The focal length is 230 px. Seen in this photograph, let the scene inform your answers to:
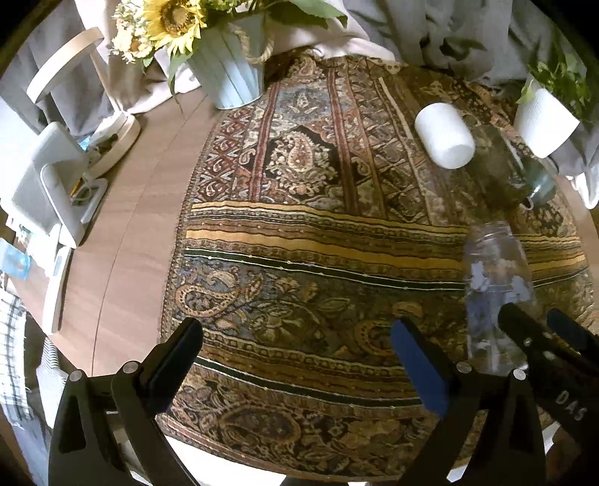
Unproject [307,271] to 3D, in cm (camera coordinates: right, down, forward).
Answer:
(0.9, 1.7, 20.2)

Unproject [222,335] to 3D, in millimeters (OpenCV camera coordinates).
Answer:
(-66, 74, 187)

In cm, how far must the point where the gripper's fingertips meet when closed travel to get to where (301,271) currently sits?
7.4

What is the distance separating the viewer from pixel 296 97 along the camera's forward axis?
1.052 feet

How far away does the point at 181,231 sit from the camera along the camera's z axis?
0.774 ft

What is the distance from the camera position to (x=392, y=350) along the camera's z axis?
6.57 inches

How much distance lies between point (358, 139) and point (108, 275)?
0.377m

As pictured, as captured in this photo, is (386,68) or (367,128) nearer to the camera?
(367,128)

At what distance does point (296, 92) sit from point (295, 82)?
0.052m

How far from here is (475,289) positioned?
144 millimetres

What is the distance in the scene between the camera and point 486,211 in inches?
8.05

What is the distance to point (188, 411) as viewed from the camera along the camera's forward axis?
0.522 ft

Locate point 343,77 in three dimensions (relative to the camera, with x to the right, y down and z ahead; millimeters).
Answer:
(90, -342, 345)

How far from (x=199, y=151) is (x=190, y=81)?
0.297 meters

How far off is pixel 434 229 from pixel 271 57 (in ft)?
1.418

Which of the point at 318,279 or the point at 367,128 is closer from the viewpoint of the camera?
the point at 318,279

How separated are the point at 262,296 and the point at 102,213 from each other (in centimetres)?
32.6

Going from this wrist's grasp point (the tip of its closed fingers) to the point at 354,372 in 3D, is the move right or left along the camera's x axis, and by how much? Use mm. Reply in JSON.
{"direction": "right", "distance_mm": 47}

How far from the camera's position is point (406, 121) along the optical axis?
275mm

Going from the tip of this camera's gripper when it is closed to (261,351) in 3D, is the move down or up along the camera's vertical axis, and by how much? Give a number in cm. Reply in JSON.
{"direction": "down", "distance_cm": 4.8}

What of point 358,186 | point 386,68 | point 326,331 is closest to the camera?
point 326,331

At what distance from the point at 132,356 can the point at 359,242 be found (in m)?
0.269

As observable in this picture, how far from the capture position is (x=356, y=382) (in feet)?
0.524

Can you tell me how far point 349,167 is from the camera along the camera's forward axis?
9.63 inches

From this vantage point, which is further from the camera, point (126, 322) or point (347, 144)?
point (347, 144)

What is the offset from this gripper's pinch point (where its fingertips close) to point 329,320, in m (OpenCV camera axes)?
(0.027, 0.021, 0.053)

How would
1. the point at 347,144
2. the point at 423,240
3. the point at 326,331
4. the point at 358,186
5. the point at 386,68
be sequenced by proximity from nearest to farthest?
the point at 326,331 → the point at 423,240 → the point at 358,186 → the point at 347,144 → the point at 386,68
